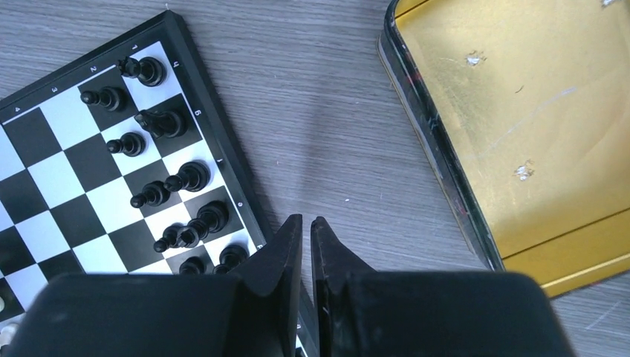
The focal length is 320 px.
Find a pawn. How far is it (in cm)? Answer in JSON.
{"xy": [130, 145], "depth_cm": 19.9}
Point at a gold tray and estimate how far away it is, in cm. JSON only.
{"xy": [521, 62], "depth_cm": 18.8}
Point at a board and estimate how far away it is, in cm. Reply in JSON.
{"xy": [75, 230], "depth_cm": 22.5}
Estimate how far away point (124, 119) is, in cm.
20.5
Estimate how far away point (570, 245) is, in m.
0.197
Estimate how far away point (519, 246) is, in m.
0.210
